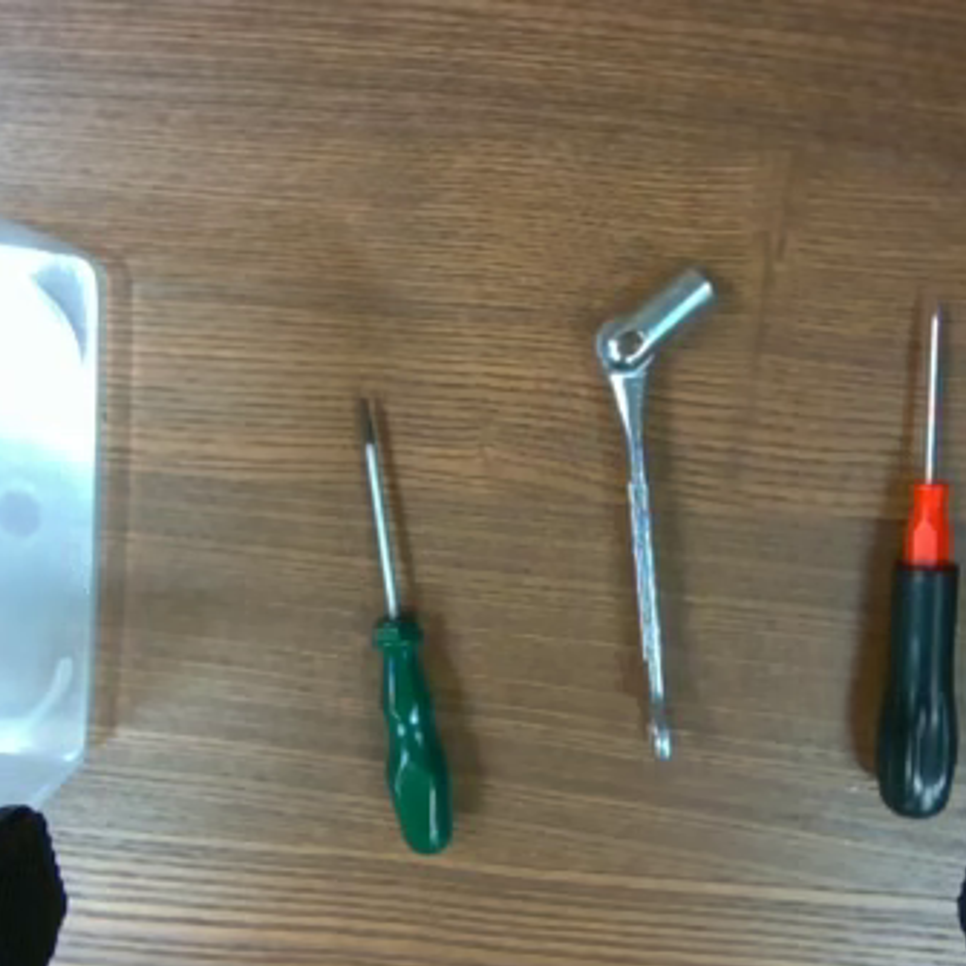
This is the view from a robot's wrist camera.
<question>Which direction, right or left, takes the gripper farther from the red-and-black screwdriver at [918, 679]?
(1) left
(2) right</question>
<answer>1</answer>
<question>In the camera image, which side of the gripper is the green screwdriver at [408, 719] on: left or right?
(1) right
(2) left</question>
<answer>2</answer>
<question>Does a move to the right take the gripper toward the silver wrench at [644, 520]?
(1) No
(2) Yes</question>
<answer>2</answer>
